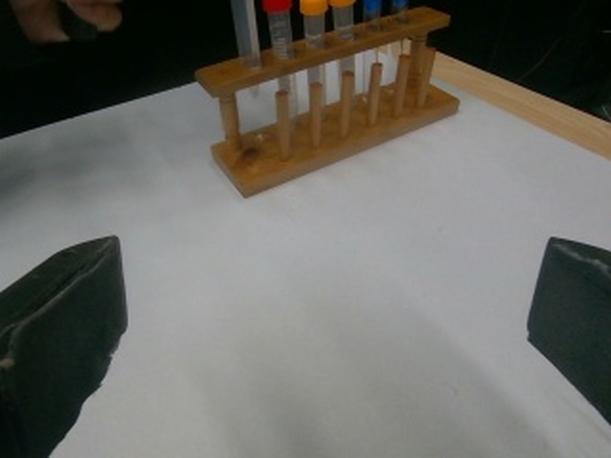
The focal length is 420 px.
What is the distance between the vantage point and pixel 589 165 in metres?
0.359

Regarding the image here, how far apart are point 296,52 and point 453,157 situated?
0.533ft

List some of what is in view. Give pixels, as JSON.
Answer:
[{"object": "rack", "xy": [327, 104]}]

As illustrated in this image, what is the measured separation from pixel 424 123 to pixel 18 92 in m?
0.435

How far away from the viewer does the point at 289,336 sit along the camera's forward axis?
0.248m

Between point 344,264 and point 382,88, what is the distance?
0.222 meters

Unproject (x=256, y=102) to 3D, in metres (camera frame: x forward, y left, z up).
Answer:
(0.449, 0.053, 0.138)

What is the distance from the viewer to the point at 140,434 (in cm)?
20.8

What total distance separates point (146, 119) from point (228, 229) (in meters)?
0.201

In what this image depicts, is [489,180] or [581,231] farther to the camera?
[489,180]

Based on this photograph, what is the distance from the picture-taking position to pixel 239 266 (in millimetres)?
288

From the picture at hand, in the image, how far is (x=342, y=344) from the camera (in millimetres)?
245

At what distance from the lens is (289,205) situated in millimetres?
330

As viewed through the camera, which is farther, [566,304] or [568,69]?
[568,69]

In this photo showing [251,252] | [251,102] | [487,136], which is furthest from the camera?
[251,102]

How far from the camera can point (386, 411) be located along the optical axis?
217 mm

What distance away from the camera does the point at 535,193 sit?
0.335 meters

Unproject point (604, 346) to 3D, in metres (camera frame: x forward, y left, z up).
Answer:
(0.073, -0.051, -0.020)
